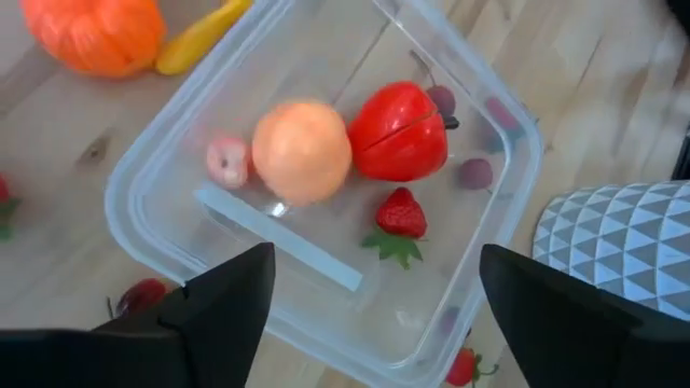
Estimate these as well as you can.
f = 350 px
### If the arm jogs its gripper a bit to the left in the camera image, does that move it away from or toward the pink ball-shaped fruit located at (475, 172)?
Away from.

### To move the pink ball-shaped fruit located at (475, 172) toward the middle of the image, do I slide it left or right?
Left.

